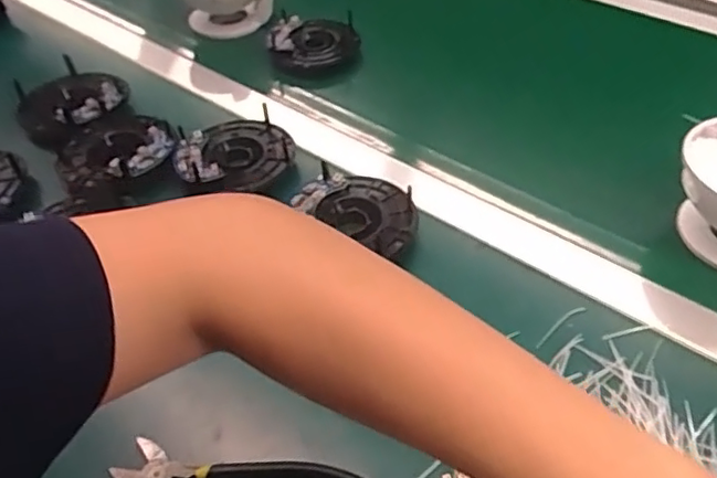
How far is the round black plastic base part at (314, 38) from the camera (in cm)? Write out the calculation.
Edges: (267, 46), (360, 40)
Physical size ≈ 10.3 cm
Size in the image = √((360 - 267)² + (46 - 40)²) = 93 px
Focal length ≈ 640 px
Depth = focal length · physical size / size in the image = 640 · 10.3 / 93 = 70.9 cm
